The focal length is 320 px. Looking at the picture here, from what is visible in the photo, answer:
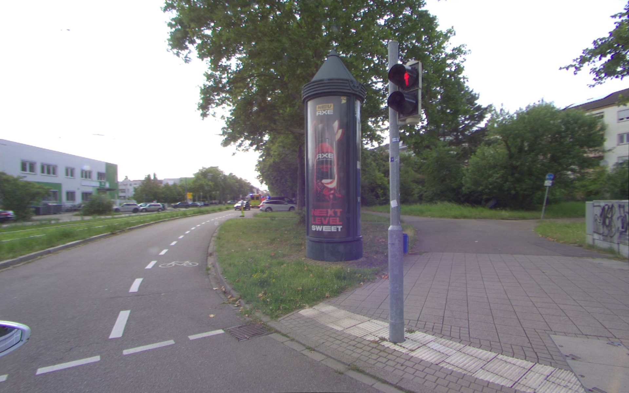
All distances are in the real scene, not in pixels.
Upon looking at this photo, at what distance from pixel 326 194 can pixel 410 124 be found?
4755 mm

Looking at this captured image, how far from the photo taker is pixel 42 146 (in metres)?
46.5

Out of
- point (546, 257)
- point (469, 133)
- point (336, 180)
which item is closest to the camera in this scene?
point (336, 180)

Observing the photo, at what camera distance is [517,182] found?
2538cm

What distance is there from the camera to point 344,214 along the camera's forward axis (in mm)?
8059

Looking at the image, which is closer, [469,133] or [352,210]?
[352,210]

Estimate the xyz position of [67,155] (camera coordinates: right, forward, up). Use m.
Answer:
(-39.73, 51.74, 7.33)

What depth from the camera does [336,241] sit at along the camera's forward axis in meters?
7.97

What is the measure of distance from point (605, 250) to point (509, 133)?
57.1ft

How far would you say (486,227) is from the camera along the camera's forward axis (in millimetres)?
17118

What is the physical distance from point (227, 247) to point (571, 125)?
27.9 meters

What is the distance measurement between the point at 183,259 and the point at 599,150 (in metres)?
30.7

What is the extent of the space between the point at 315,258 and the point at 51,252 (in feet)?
24.8

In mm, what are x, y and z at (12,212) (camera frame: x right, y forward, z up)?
(-24672, 26230, -739)

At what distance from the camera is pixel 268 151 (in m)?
46.3

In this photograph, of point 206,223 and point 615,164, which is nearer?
point 206,223

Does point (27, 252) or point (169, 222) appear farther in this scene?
point (169, 222)

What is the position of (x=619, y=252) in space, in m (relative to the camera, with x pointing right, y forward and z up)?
(8.10, 8.55, -1.27)

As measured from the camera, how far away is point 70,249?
9.77 metres

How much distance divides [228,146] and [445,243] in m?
16.8

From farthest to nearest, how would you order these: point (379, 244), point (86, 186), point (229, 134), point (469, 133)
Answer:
1. point (86, 186)
2. point (469, 133)
3. point (229, 134)
4. point (379, 244)

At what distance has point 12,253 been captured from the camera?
789cm

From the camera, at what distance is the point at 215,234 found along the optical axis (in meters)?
14.4
